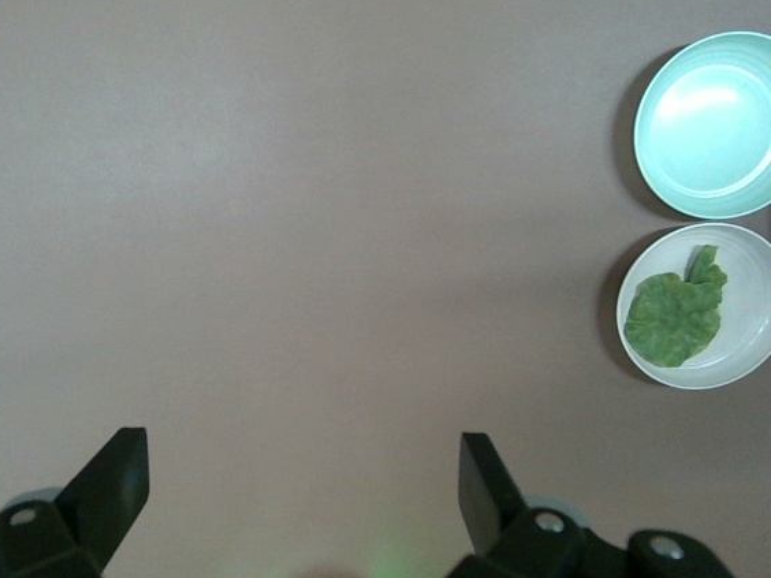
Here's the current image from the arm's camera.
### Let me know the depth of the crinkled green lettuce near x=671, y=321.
Estimated at 62.2 centimeters.

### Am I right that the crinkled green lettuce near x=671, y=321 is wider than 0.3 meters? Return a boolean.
False

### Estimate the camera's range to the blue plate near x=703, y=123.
Somewhere near 58.6 centimeters.

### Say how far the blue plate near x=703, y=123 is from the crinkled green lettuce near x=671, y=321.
~22.9 centimeters

